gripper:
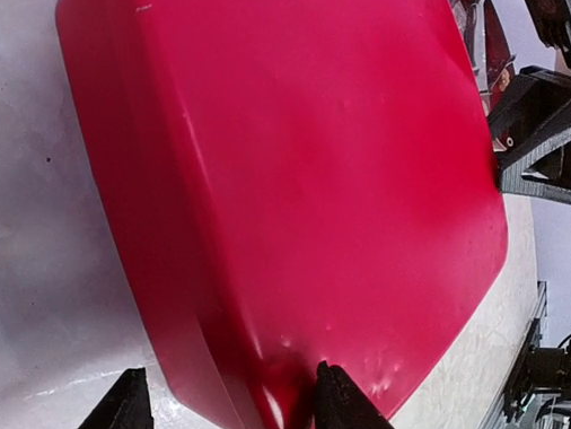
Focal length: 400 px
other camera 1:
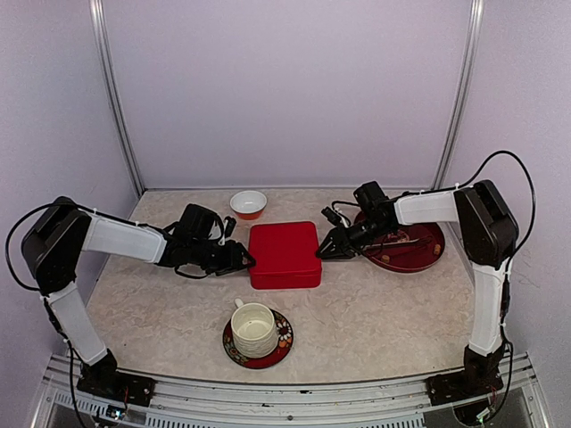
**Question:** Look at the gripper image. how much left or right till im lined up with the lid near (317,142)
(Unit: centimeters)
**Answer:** 2.2 centimeters right

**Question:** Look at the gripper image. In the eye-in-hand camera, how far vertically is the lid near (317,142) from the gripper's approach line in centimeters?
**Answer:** 5.4 centimeters up

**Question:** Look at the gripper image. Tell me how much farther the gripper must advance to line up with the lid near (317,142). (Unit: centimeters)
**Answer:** 3.2 centimeters

